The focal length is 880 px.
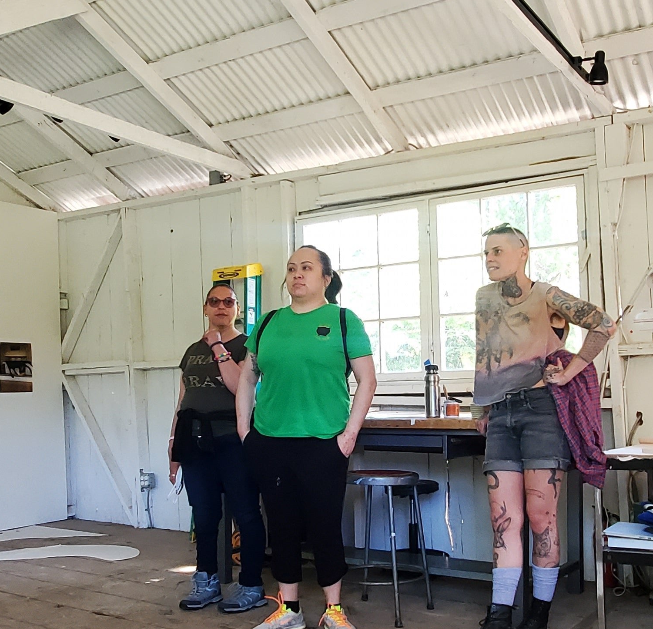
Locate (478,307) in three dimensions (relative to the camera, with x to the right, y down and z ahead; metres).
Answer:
(0.62, -0.02, 3.93)

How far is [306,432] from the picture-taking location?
3664 millimetres

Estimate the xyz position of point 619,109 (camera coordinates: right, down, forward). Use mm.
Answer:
(1535, -1088, 5280)

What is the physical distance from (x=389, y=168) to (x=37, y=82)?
272cm

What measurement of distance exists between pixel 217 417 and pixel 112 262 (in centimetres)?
333

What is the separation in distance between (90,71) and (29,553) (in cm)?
340

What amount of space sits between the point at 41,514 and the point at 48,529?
366 mm

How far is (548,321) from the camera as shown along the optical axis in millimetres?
3749

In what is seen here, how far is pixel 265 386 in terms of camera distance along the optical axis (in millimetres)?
3806

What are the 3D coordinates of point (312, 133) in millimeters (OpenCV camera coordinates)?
(-129, -1181, 6045)

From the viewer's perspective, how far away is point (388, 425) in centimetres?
472

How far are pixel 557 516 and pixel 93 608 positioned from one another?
2.16 meters

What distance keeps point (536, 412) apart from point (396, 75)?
2.60 metres

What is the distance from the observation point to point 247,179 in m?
6.44

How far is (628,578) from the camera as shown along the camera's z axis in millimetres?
4875

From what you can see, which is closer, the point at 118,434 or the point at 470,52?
the point at 470,52

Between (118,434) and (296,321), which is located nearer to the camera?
(296,321)

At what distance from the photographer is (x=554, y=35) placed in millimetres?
4944

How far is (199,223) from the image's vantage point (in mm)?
6746

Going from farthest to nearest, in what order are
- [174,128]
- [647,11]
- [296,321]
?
[174,128], [647,11], [296,321]

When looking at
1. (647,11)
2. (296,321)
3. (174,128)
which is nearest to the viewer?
(296,321)

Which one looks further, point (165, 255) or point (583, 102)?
point (165, 255)

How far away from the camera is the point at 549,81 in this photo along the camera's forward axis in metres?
5.24
